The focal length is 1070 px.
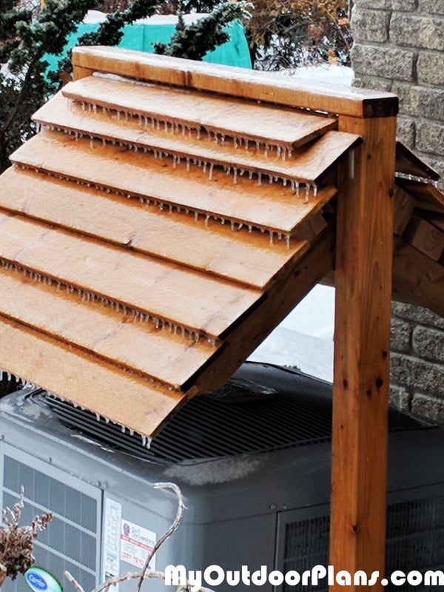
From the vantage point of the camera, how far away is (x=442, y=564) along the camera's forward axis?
8.18ft

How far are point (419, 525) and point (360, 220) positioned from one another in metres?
0.83

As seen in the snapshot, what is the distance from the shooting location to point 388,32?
3.45 meters

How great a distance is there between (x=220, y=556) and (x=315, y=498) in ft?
0.81

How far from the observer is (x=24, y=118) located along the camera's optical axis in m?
4.62

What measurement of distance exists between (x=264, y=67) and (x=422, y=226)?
49.5 feet

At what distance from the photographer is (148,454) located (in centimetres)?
233

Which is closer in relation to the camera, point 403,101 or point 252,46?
point 403,101

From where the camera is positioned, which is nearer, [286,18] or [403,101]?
[403,101]

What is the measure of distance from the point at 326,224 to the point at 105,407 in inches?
21.4

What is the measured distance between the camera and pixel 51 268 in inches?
91.4

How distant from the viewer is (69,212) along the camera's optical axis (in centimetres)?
240

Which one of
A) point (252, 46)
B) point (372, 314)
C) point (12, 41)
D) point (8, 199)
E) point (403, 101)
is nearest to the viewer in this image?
point (372, 314)

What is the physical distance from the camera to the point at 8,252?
8.04 feet

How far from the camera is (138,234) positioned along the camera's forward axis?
220 centimetres

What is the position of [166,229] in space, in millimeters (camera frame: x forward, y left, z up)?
(2162, 113, 135)

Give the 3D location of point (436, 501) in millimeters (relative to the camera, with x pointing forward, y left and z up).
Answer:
(2439, -490, -468)

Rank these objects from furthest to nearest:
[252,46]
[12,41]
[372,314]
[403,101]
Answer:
[252,46] → [12,41] → [403,101] → [372,314]

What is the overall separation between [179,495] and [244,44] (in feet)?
33.1

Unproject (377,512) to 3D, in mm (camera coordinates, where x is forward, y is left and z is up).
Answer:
(2102, -306, -425)

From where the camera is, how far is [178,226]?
215 cm

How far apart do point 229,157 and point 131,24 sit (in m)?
2.58

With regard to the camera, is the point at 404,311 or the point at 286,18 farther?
the point at 286,18
